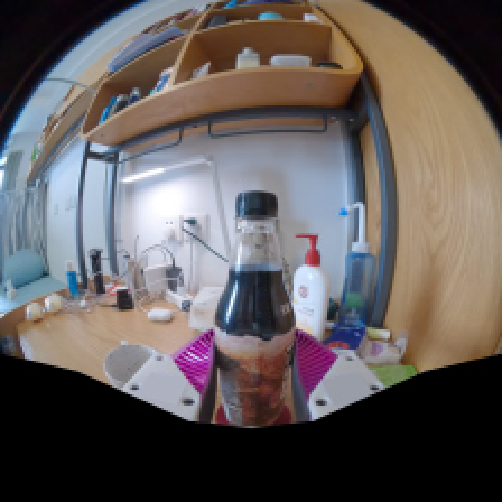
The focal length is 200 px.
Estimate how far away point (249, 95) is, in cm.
34.4
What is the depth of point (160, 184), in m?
0.607
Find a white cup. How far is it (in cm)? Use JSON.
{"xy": [124, 361], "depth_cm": 18.3}
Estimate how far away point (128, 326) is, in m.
0.358
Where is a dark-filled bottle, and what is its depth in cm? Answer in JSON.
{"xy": [254, 317], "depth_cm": 9.8}
